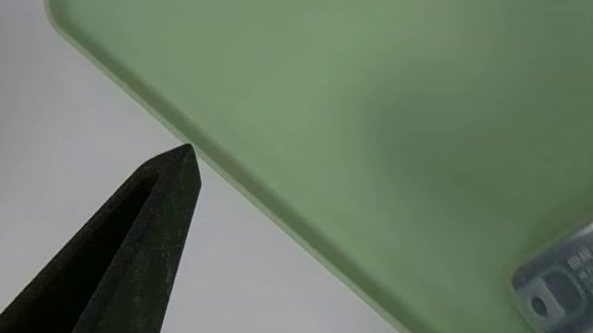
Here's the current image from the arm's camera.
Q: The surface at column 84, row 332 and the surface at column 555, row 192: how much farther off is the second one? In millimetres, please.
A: 165 millimetres
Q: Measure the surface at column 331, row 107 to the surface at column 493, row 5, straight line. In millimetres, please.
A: 81 millimetres
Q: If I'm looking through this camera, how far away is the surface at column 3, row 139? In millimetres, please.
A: 365 millimetres
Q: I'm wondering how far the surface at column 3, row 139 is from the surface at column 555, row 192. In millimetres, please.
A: 278 millimetres
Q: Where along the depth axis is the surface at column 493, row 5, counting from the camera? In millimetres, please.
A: 272 millimetres
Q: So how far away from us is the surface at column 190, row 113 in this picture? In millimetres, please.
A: 320 millimetres
